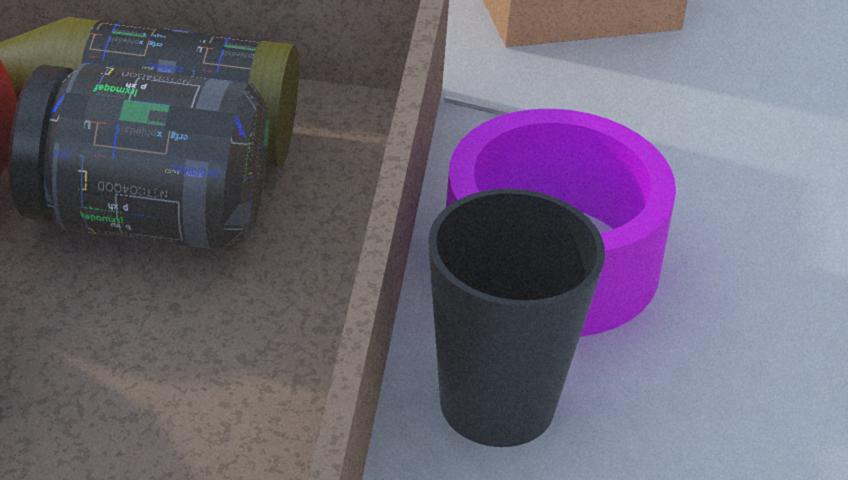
Operator: In the real world, how wide is the jar (centimeters)?
Robot: About 7.0 cm
Operator: To pick up the cup, how wide is it across (centimeters)?
Robot: About 5.9 cm
Operator: Please estimate the real-world length of the cup, taking its longest visible dimension. Answer in centimeters.
Robot: About 10.1 cm
Operator: How far from the jar at (140, 154) is the cup at (502, 338) (centimeters)?
Robot: About 17.5 cm
Operator: Along whichever side is longest, how long is the jar (centimeters)?
Robot: About 10.9 cm
